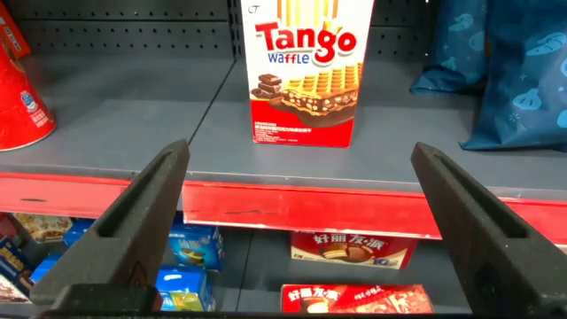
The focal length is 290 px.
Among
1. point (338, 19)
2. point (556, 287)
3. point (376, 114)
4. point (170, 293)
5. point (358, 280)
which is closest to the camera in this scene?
point (556, 287)

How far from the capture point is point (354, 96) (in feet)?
0.944

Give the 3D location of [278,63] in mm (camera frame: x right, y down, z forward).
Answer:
(-3, -86, 264)

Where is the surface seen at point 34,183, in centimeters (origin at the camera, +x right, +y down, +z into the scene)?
(-23.4, 2.6, 27.0)

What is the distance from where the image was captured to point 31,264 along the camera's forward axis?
59.2cm

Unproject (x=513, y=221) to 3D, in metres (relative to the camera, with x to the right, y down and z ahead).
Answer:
(0.065, 0.018, 0.080)

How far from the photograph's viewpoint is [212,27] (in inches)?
18.91

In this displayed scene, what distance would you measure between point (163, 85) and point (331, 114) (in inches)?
10.40

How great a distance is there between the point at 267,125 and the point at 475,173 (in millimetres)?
203

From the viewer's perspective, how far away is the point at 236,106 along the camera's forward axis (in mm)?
374

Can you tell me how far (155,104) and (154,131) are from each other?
0.222 feet

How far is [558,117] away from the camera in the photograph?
25.1cm

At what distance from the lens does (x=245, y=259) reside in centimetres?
66.4

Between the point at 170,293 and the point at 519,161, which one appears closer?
the point at 519,161

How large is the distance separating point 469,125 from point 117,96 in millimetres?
451

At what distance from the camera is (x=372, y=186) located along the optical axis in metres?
0.261

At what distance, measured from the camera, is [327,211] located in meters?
0.264

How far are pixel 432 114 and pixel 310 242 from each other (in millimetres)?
390

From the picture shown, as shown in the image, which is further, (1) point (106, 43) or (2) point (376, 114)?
(1) point (106, 43)

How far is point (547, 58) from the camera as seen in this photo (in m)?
0.251

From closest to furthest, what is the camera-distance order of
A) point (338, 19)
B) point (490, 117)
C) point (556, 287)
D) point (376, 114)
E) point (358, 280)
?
1. point (556, 287)
2. point (338, 19)
3. point (490, 117)
4. point (376, 114)
5. point (358, 280)

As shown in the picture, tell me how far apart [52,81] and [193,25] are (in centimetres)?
23.2

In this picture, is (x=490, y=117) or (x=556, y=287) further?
(x=490, y=117)
